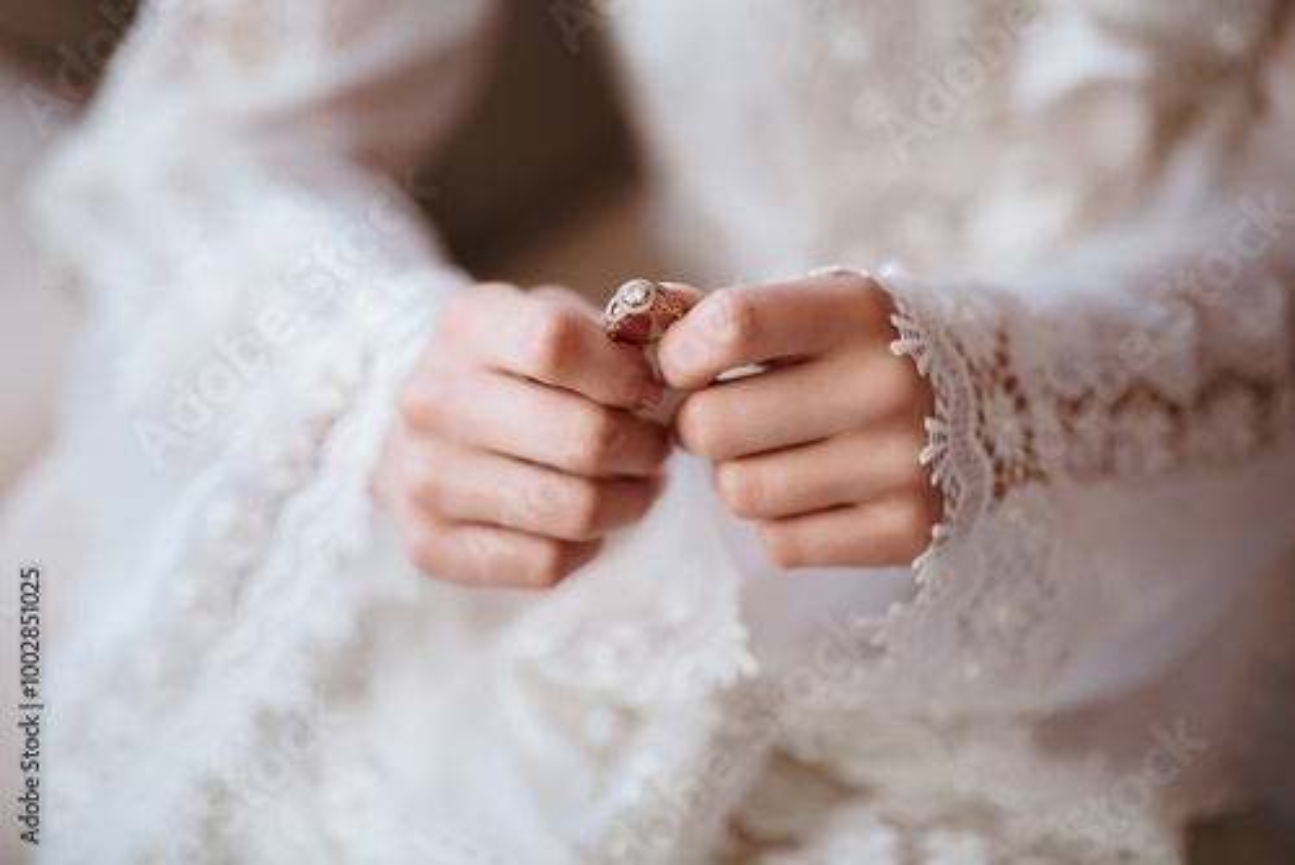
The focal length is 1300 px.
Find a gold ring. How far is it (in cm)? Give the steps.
Position in the image: (641, 304)
Edges: (604, 314), (677, 296)
Size in pixels = sqrt((677 - 604)^2 + (314 - 296)^2) = 75 px
True size ≈ 2.0 cm
Depth = focal length * true size / size in pixels = 1300 * 2.0 / 75 = 34.7 cm
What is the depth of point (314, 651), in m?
0.430
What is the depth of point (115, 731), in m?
0.446
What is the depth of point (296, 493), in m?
0.425
